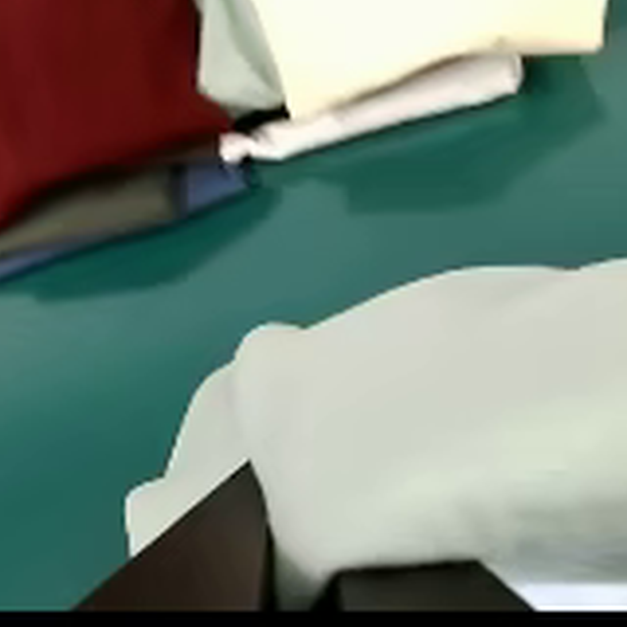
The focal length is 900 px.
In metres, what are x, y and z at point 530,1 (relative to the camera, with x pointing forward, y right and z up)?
(0.446, 0.105, 0.151)

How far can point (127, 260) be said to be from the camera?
0.516 m

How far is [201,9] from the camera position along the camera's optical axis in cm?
49.3

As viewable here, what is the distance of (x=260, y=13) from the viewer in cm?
44.3

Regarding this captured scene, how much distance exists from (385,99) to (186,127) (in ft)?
0.351

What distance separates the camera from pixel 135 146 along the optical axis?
481 mm

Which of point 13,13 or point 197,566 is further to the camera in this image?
point 13,13

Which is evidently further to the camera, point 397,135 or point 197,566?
point 397,135

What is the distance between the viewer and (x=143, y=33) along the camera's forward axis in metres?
0.494

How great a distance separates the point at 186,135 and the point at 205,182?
2.9 centimetres

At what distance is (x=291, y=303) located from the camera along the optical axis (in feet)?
1.579

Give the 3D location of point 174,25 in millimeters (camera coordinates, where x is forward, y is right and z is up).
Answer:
(494, -77, 159)

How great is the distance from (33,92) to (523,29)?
26.5cm

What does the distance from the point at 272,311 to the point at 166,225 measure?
87 millimetres

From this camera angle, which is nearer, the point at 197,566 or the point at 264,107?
the point at 197,566

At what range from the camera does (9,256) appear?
1.691 feet

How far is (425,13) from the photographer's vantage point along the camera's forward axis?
0.445 meters

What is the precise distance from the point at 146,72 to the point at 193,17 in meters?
0.043

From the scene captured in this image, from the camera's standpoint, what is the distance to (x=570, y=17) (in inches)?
17.81

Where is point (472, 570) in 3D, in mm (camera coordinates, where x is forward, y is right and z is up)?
(112, 20, -32)

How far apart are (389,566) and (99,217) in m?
0.411
